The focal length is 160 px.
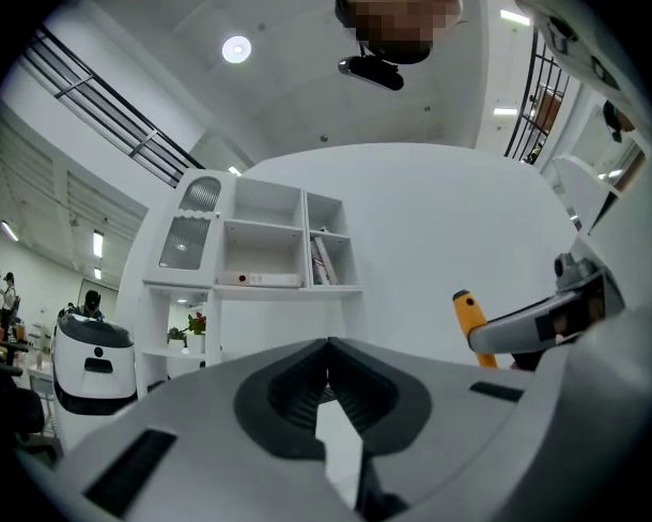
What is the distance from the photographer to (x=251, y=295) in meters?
0.680

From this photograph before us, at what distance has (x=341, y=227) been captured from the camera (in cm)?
102.9

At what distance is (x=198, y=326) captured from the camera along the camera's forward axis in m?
0.496

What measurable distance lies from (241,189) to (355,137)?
460.2cm

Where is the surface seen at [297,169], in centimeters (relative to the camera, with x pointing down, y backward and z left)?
(-114.5, -183.6, 35.3)

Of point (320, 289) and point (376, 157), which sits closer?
point (320, 289)

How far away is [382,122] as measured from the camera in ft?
11.523

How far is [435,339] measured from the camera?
0.784 m

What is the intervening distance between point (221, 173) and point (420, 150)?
1.740m

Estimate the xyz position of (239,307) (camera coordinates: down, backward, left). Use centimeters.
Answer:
(43.3, -136.1, 80.1)

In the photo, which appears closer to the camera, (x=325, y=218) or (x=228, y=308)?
(x=325, y=218)

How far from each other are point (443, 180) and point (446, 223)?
44.1 centimetres

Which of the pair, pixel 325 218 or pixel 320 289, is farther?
pixel 325 218

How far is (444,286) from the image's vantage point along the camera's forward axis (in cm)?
87.0

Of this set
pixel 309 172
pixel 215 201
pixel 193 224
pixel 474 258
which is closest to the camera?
pixel 193 224

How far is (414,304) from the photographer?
904 mm

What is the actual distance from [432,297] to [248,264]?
3.657 ft

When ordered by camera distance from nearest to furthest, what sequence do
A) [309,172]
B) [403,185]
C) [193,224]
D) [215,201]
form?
1. [193,224]
2. [215,201]
3. [403,185]
4. [309,172]

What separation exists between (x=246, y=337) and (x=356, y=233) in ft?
4.181

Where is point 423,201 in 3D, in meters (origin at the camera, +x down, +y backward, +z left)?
(-0.465, -1.102, -0.763)

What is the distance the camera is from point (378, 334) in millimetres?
912

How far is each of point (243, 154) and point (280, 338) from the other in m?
3.972

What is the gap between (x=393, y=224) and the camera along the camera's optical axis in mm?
1134
